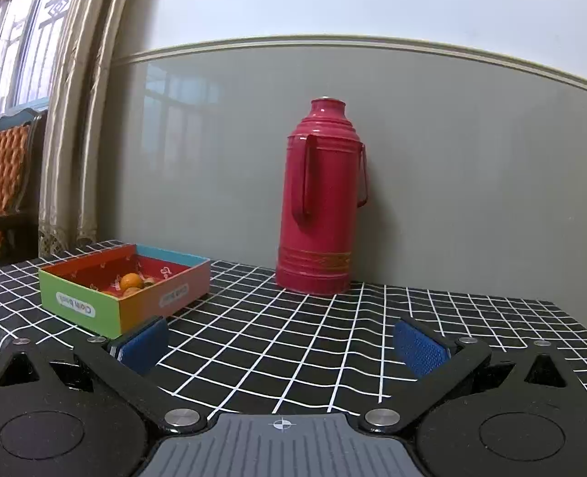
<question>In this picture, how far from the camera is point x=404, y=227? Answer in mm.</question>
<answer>714 mm.</answer>
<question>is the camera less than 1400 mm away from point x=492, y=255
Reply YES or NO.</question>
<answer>YES.</answer>
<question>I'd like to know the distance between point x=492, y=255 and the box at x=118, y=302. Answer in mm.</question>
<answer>720 mm.</answer>
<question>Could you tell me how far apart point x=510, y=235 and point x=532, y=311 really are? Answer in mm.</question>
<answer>178 mm.</answer>
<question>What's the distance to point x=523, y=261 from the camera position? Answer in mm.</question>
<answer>648 mm.</answer>
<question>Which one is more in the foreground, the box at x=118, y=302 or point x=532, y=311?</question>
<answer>The box at x=118, y=302.</answer>
